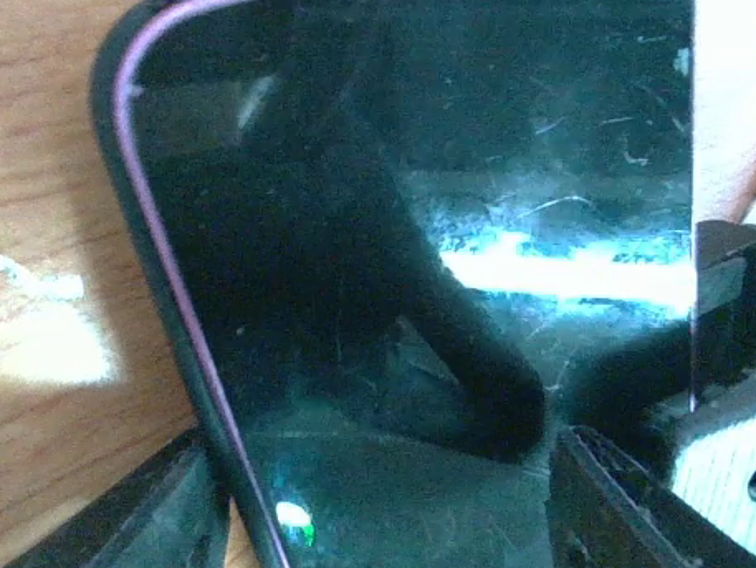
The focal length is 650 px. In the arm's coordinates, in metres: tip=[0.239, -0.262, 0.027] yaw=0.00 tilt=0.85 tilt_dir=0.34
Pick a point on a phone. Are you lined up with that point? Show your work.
Phone: pixel (401, 158)
Spot straight below the gripper: (387, 467)
Offset right in the image: about -0.004 m
Offset up in the image: about 0.046 m
Image right, in the arm's axes = (cos(yaw), sin(yaw)) = (cos(0.00), sin(0.00)) = (1.000, 0.000)
Image up, in the arm's axes = (-sin(yaw), cos(yaw)) = (0.000, 1.000)
Move = offset right * image right + offset up * image up = -0.004 * (1.000, 0.000) + 0.046 * (0.000, 1.000) = (-0.004, 0.046) m
Target = tip + move = (0.239, -0.262) + (-0.004, 0.046) = (0.235, -0.216) m
Length of the move = sqrt((-0.004)^2 + 0.046^2) = 0.046 m
Lined up (within 0.02 m)? 0.046 >= 0.02, so no
